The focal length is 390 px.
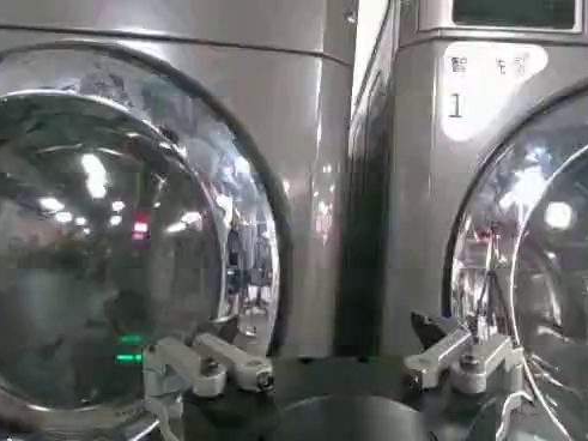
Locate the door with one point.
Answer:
(65,253)

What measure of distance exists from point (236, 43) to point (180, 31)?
7.8cm

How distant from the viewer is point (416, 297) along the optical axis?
52.8cm

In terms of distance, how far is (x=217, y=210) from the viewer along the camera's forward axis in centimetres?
53.0

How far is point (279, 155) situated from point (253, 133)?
0.047m

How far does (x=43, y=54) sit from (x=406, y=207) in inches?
20.52

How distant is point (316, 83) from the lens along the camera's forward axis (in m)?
0.576

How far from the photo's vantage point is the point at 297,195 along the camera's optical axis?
0.557m

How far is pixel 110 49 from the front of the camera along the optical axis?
0.527 metres

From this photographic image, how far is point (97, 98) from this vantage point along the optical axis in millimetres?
520

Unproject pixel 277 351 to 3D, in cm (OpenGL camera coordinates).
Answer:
(-2.3, -18.4, -54.7)

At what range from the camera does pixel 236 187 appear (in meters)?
0.540

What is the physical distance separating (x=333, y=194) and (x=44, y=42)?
433 millimetres

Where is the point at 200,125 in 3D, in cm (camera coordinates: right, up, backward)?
(-12.6, 12.9, -53.6)

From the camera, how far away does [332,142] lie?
1.910ft
